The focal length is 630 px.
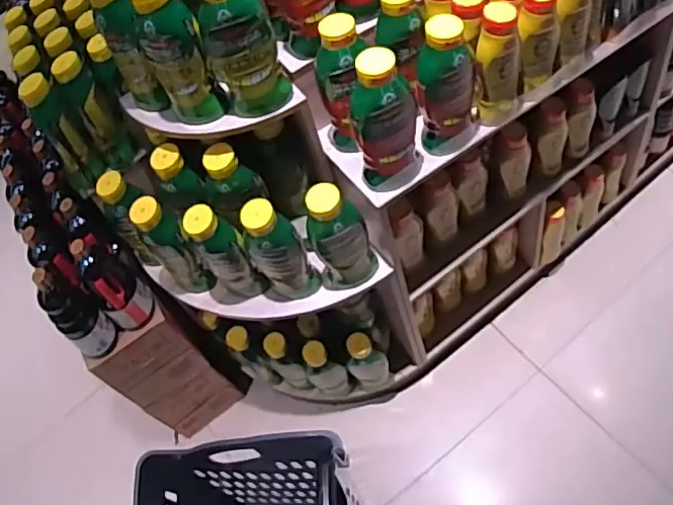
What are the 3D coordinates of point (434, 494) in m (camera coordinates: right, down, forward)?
(0.218, 0.605, 1.460)

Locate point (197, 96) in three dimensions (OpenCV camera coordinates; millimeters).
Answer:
(-211, -220, 879)

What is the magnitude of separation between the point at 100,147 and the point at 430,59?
609mm

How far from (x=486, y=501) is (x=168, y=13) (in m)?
1.245

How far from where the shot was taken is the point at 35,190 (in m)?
1.286

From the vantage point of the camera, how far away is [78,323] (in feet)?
3.799

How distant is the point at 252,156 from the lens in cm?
100.1

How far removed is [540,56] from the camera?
94.4 centimetres

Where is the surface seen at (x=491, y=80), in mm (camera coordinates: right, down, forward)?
(235, -267, 915)

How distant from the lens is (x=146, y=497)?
1110 mm

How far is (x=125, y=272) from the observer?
1.160 metres

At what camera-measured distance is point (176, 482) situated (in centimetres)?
123.9

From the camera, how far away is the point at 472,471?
4.792 ft

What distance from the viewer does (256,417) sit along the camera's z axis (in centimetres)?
159.7
